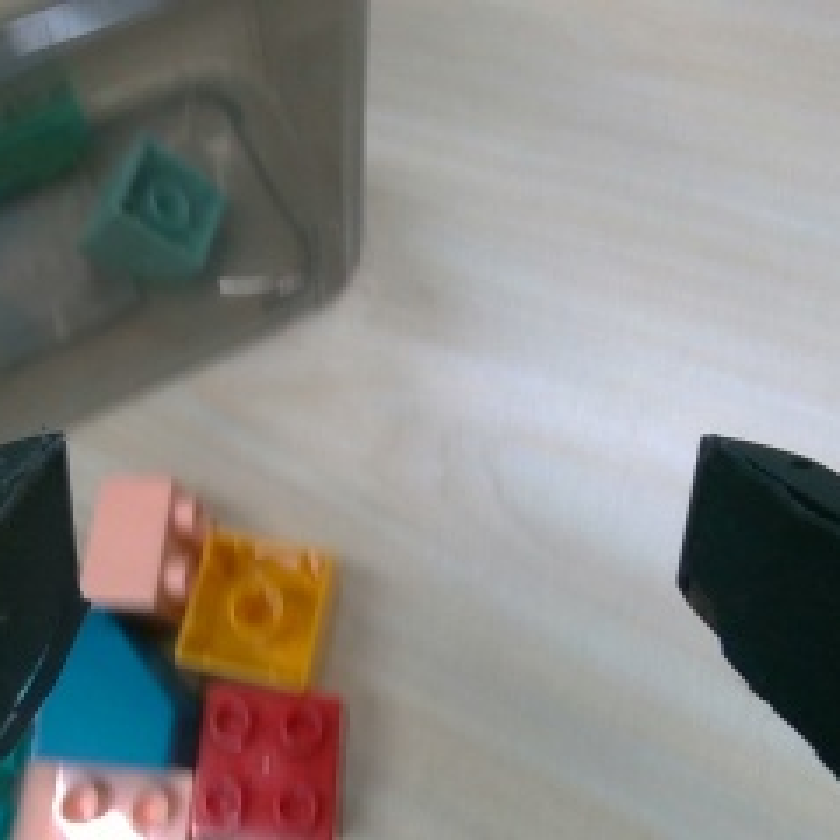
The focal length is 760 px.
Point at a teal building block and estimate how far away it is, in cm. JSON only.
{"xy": [117, 715], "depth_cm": 16.5}
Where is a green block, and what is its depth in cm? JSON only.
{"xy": [15, 148], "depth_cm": 25.9}
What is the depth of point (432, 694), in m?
0.187
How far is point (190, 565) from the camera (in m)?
0.187
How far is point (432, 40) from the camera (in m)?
0.282
